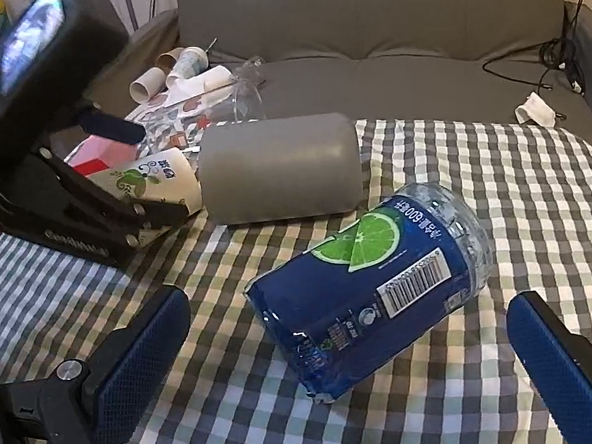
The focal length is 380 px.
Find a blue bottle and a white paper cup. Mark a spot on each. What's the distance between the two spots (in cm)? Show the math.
Blue bottle: pixel (351, 301), depth ≈ 14.5 cm
White paper cup: pixel (149, 84), depth ≈ 92.8 cm
Gap in the image plane ≈ 64.0 cm
Depth gap = 92.8 - 14.5 = 78.3 cm
Distance = sqrt(gap in the image plane^2 + depth gap^2) = sqrt(64.0^2 + 78.3^2) = 101.1 cm
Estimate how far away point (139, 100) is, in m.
0.929
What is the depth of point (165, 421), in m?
0.156
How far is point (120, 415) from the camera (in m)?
0.060
